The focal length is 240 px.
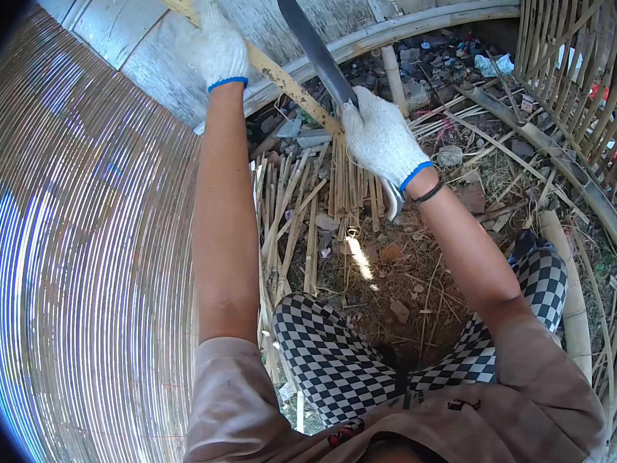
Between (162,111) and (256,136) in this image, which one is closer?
(162,111)

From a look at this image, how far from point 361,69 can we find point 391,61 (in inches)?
38.82

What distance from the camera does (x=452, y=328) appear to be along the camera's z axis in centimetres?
60.6

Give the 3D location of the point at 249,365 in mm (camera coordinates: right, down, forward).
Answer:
(-63, 136, 218)

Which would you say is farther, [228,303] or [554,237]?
[554,237]

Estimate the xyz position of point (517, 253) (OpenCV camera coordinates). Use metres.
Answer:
(0.559, 0.061, 0.477)

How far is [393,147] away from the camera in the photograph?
249 mm

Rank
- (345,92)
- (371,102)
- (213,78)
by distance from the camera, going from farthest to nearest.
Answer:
(345,92) > (371,102) > (213,78)

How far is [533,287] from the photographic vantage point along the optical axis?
26.2 centimetres

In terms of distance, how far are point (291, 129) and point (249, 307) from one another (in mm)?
1350

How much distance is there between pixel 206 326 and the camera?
251 millimetres

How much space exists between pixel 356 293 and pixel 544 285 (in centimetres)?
61.1

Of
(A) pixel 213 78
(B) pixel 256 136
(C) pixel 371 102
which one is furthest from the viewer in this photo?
(B) pixel 256 136

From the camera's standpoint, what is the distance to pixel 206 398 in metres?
0.185

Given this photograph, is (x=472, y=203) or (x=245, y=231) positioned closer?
(x=245, y=231)

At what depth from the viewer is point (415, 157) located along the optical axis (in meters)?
0.249

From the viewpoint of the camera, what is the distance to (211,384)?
0.195 meters

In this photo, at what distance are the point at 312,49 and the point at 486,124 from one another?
1000mm

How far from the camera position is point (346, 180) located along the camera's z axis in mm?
945

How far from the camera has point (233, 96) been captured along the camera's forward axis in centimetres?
24.0

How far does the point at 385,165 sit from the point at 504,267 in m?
0.215

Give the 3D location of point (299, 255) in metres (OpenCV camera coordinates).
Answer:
(-0.036, 0.097, 0.999)

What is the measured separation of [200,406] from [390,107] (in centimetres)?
39.2
